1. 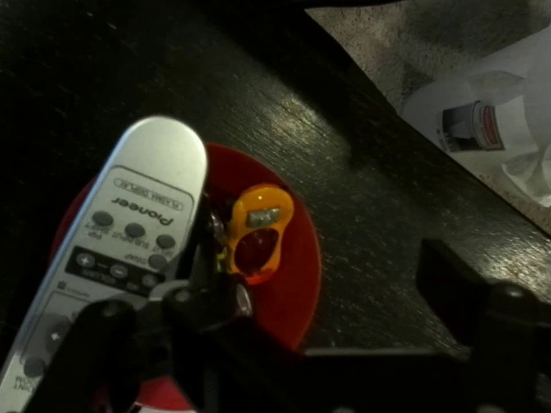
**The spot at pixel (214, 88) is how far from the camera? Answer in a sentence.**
The depth at the spot at pixel (214, 88) is 234 mm.

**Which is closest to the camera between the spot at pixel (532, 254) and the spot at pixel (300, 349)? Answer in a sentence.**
In the depth comparison of the spot at pixel (532, 254) and the spot at pixel (300, 349), the closer one is the spot at pixel (300, 349).

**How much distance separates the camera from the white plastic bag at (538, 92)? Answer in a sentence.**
By my estimate, the white plastic bag at (538, 92) is 481 mm from the camera.

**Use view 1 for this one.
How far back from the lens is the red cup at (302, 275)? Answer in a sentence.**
The photo places the red cup at (302, 275) at a depth of 212 mm.

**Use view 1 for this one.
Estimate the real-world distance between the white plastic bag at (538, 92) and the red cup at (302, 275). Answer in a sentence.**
A string stretched from the white plastic bag at (538, 92) to the red cup at (302, 275) would measure 412 mm.

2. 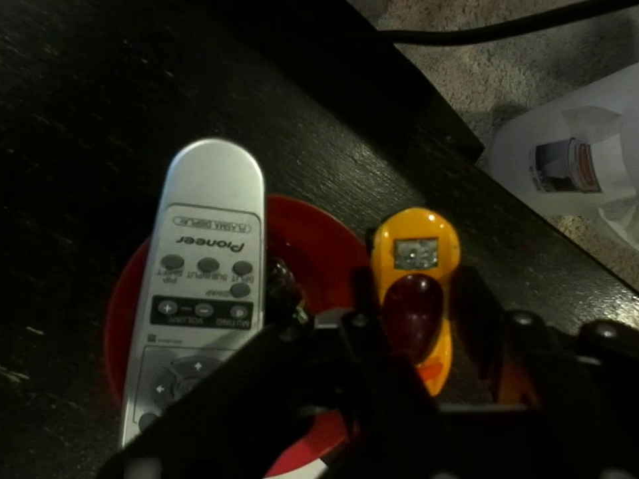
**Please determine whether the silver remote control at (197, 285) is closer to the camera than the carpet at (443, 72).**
Yep.

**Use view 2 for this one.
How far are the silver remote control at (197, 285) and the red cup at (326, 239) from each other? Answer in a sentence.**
The direct distance between the silver remote control at (197, 285) and the red cup at (326, 239) works out to 75 mm.

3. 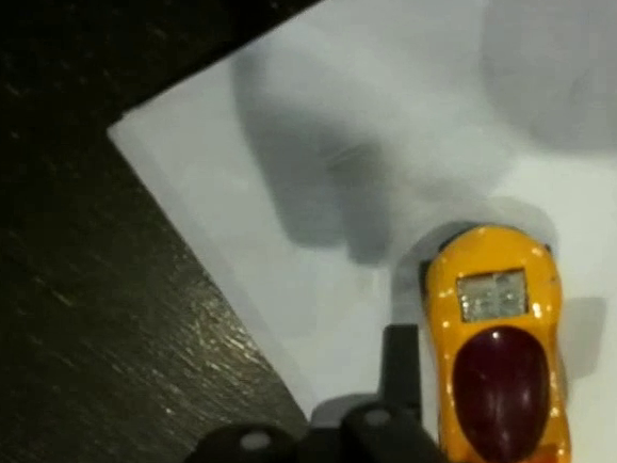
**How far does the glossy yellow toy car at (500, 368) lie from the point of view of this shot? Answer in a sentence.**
From the lens, the glossy yellow toy car at (500, 368) is about 167 mm away.

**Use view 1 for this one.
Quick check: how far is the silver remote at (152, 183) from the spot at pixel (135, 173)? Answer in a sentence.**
Between the silver remote at (152, 183) and the spot at pixel (135, 173), the distance is 7 mm.

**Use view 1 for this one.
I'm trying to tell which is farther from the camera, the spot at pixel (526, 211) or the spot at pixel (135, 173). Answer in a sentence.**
Of the spot at pixel (526, 211) and the spot at pixel (135, 173), the more remote from the camera is the spot at pixel (526, 211).

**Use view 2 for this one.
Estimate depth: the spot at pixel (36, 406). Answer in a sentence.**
Looking through the camera, the spot at pixel (36, 406) is about 221 mm away.

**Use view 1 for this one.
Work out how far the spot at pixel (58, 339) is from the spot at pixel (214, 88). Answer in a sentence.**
The distance from the spot at pixel (58, 339) to the spot at pixel (214, 88) is 152 mm.

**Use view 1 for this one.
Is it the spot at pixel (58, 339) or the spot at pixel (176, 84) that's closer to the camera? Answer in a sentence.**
Looking at the spot at pixel (58, 339) and the spot at pixel (176, 84), what sits nearer the lens is the spot at pixel (58, 339).

